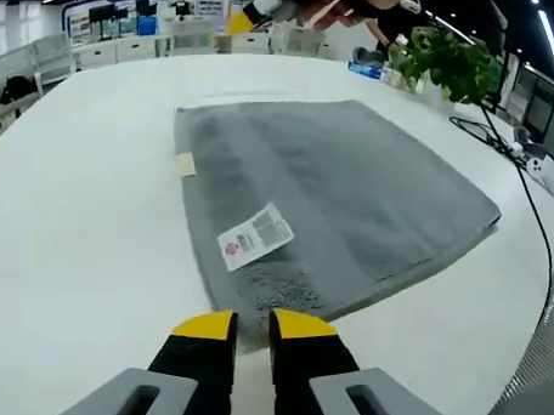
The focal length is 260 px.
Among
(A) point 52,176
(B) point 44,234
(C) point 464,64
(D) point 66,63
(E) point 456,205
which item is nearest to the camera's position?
(B) point 44,234

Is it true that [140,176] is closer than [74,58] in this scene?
Yes

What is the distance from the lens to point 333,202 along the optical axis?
23.9 centimetres

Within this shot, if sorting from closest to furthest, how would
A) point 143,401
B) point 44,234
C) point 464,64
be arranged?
1. point 143,401
2. point 44,234
3. point 464,64

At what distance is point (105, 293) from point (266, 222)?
0.124 m

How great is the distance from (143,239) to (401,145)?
0.393 metres

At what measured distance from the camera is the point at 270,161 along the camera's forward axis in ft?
0.917

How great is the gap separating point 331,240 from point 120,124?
0.336 metres

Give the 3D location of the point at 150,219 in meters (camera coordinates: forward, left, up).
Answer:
(0.191, 0.102, -0.010)

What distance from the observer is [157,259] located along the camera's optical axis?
16.4cm

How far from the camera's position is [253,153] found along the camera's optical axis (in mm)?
289

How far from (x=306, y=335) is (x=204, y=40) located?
288.6cm

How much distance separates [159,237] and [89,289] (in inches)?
2.69

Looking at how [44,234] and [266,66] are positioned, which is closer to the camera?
[44,234]

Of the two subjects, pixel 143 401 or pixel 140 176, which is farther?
pixel 140 176

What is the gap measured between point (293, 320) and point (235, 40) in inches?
113.32

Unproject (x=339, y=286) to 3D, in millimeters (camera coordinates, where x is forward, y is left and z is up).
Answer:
(169, -43, -55)

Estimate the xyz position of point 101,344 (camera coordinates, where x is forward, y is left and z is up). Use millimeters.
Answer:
(109, 101, -82)

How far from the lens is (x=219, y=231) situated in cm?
19.4

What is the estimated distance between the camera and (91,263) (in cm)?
14.8

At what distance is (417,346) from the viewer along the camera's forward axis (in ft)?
0.442

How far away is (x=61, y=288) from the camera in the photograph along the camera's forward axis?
12.5 centimetres

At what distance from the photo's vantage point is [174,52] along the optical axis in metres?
2.150
